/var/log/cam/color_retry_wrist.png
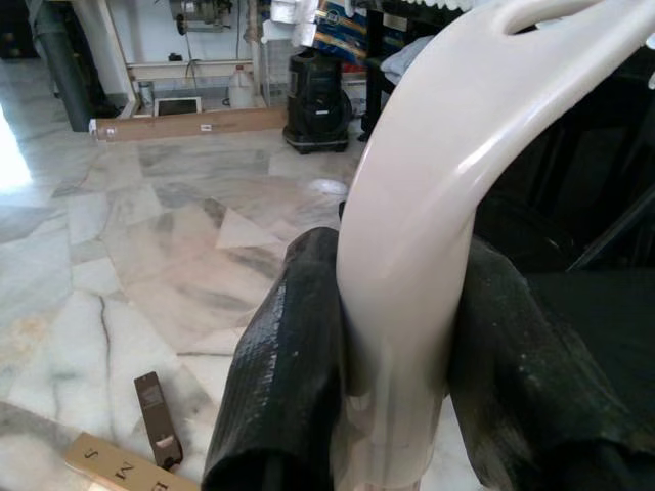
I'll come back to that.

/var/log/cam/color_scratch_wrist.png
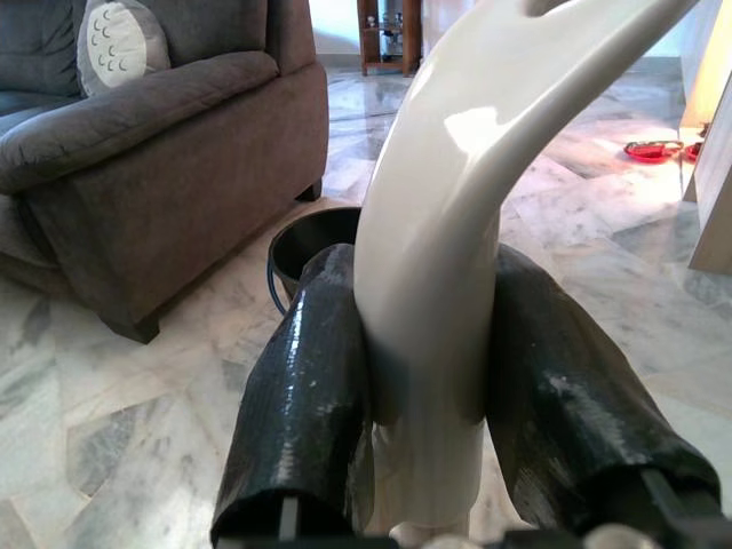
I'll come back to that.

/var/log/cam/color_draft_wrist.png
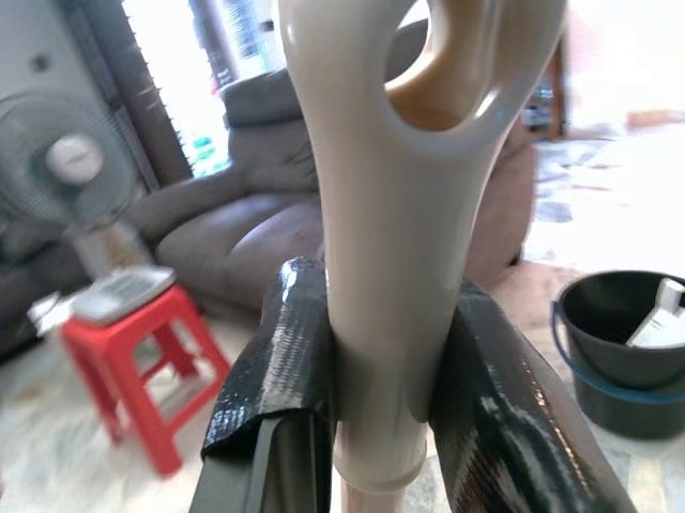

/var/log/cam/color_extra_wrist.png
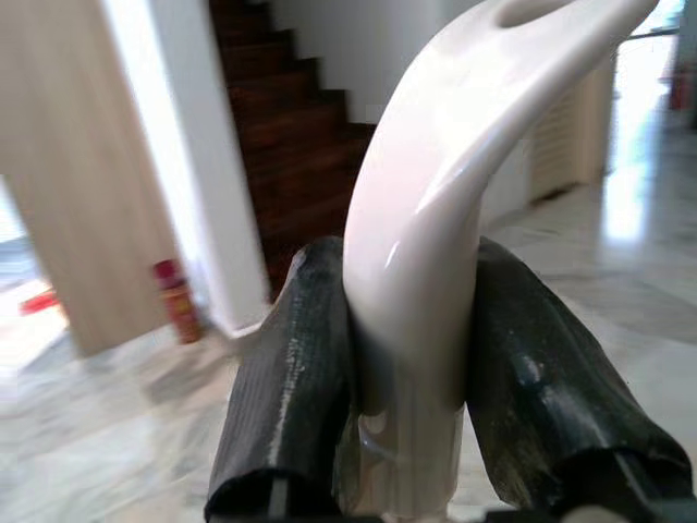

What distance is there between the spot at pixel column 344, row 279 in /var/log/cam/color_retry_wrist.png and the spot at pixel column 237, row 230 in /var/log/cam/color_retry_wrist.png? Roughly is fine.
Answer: 1239 mm
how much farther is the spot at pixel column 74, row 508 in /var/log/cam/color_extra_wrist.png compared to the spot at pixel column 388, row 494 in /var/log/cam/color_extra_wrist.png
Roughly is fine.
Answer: 815 mm
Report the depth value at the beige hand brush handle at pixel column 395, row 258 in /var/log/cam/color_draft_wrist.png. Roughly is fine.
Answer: 61 mm
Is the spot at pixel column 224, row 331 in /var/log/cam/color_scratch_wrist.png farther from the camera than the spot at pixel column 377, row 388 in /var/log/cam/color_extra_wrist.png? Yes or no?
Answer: yes
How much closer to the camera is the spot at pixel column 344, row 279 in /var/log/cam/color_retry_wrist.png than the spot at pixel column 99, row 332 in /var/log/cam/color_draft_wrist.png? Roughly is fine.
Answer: 921 mm
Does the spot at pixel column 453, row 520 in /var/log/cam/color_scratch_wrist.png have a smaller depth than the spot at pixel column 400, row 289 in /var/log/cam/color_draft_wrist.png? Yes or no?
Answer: no
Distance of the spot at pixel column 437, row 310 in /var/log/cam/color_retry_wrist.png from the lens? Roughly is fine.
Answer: 65 mm
